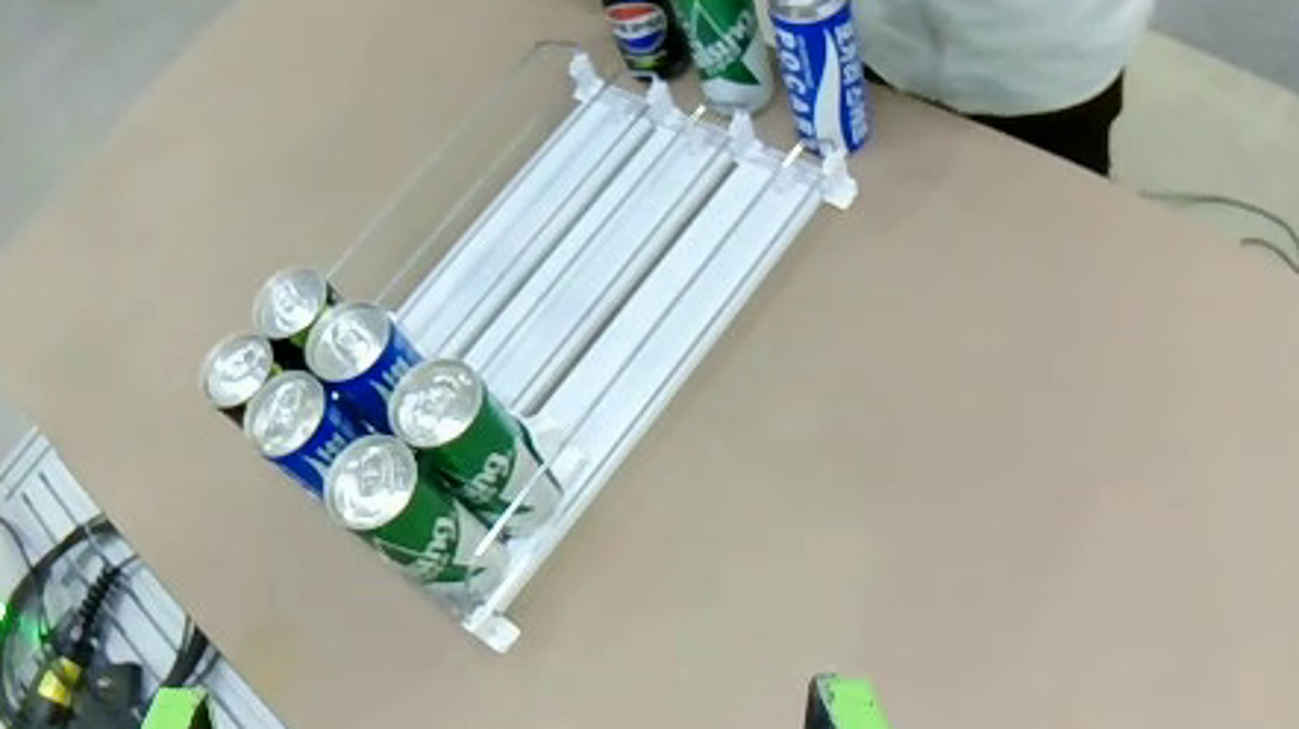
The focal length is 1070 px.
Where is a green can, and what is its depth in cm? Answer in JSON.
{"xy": [380, 498], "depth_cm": 52.6}
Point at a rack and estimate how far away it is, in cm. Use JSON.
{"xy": [624, 242], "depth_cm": 72.8}
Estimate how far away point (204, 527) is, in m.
0.741
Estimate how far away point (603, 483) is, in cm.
64.9
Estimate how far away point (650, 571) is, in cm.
61.1
